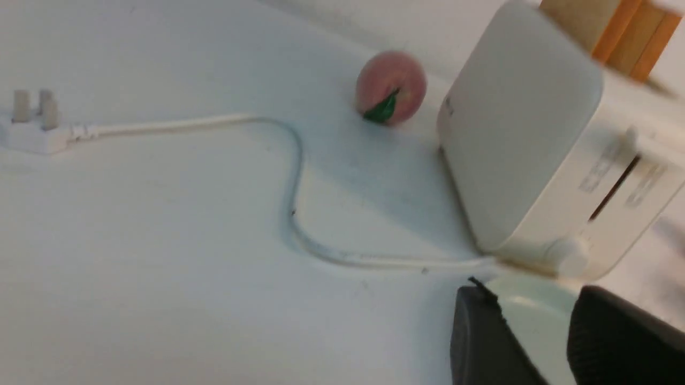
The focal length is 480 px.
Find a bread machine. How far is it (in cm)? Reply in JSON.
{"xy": [524, 139], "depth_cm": 38.6}
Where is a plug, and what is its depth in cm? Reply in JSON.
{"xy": [29, 128], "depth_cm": 30.3}
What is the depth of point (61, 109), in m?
0.334
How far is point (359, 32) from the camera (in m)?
0.718
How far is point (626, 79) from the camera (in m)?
0.372
